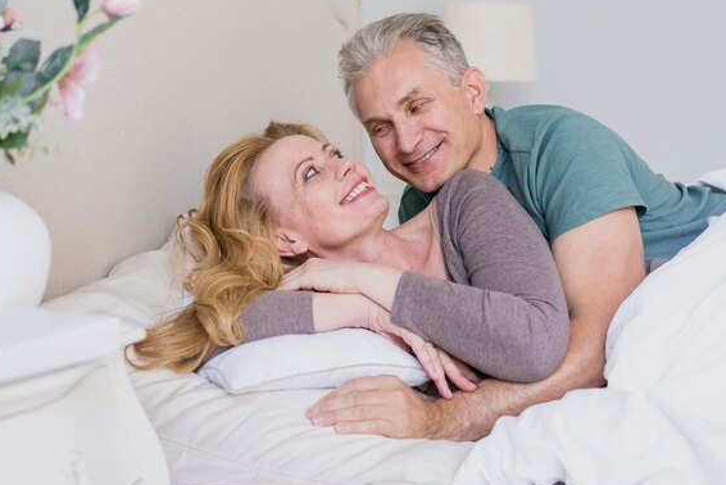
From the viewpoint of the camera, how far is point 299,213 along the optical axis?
1.77m

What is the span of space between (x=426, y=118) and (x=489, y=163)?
0.17 meters

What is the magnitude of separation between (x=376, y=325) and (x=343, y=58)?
2.44 ft

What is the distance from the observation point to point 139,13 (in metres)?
1.99

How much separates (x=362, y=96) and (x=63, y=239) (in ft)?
2.29

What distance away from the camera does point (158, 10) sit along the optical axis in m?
2.06

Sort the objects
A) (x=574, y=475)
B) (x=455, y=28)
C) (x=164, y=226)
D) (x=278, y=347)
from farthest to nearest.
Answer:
(x=455, y=28), (x=164, y=226), (x=278, y=347), (x=574, y=475)

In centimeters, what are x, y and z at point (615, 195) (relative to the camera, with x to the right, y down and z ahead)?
(44, -8, 165)

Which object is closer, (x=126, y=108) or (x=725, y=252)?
(x=725, y=252)

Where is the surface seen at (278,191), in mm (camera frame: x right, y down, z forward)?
(-160, -96, 1794)

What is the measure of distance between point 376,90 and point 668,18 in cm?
279

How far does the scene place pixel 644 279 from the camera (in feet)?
5.19

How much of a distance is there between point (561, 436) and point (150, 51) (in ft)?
4.11

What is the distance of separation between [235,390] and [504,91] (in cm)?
340

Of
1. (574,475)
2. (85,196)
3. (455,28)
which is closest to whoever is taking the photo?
(574,475)

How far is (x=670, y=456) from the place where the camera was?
1.21m

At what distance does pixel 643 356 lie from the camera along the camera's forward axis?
137cm

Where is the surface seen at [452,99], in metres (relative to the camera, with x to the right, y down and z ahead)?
(0.19, -0.31, 2.03)

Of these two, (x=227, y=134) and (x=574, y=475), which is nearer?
(x=574, y=475)

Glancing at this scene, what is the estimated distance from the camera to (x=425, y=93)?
1998 mm

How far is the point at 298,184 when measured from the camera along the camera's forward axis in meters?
1.78

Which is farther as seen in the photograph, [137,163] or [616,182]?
[137,163]

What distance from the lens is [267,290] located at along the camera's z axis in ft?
5.44
